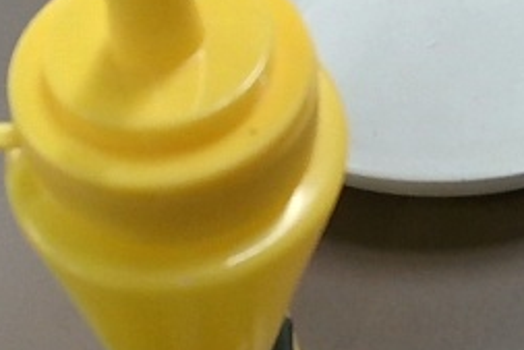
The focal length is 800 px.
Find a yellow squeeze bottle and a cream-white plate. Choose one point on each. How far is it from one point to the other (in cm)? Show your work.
Yellow squeeze bottle: pixel (175, 164), depth ≈ 8.7 cm
Cream-white plate: pixel (514, 9), depth ≈ 31.2 cm
Gap in the image plane ≈ 11.0 cm
Depth gap = 31.2 - 8.7 = 22.5 cm
Straight-line distance = √(gap in the image plane² + depth gap²) = √(11.0² + 22.5²) = 25.0 cm
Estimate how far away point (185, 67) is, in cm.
9.0
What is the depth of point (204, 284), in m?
0.094
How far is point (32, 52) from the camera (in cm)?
9.7
